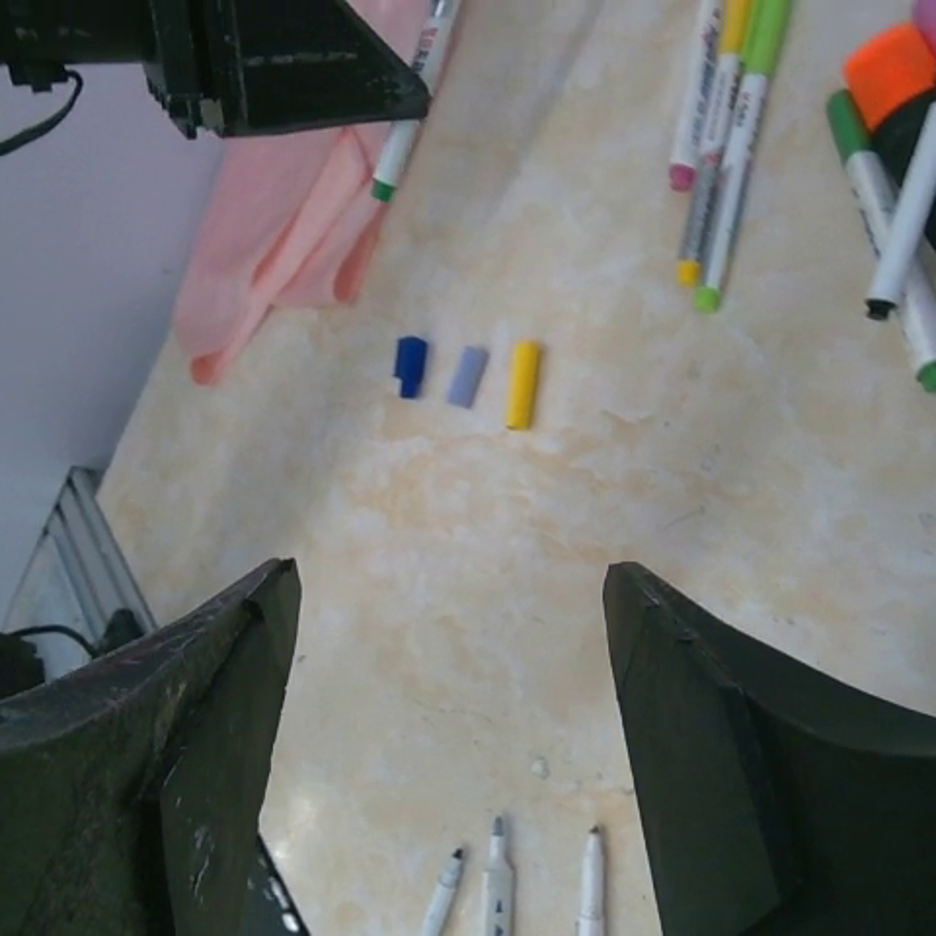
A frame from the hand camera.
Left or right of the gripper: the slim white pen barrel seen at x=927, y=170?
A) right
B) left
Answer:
A
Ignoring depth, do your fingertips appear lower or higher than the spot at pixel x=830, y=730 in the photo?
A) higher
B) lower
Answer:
A
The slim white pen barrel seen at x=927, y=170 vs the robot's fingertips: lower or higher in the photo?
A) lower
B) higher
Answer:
B
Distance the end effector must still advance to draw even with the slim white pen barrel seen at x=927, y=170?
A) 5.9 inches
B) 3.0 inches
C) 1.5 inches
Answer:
A
